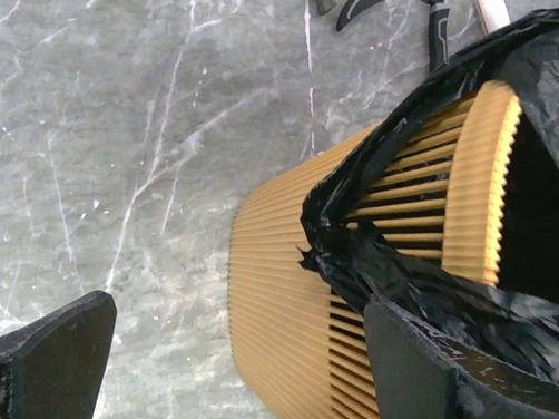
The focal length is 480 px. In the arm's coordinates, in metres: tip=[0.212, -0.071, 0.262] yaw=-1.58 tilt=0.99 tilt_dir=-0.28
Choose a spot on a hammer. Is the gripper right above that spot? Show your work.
Hammer: at (325, 8)
Spot straight below the gripper: (129, 279)
Error right in the picture ≈ 0.167 m
Error up in the picture ≈ 0.252 m
Picture right, in the arm's axes = (cos(yaw), sin(yaw)) = (cos(-1.58), sin(-1.58)) = (-0.009, -1.000)
Picture up, in the arm's axes = (-sin(yaw), cos(yaw)) = (1.000, -0.009)
Move = error right × picture right + error up × picture up = 0.167 × (-0.009, -1.000) + 0.252 × (1.000, -0.009) = (0.250, -0.169) m
Goal = tip + move = (0.212, -0.071) + (0.250, -0.169) = (0.462, -0.240) m
Distance to move = √(0.250² + (-0.169)²) = 0.302 m
Lined up (within 0.02 m)? 0.302 ≥ 0.02, so no
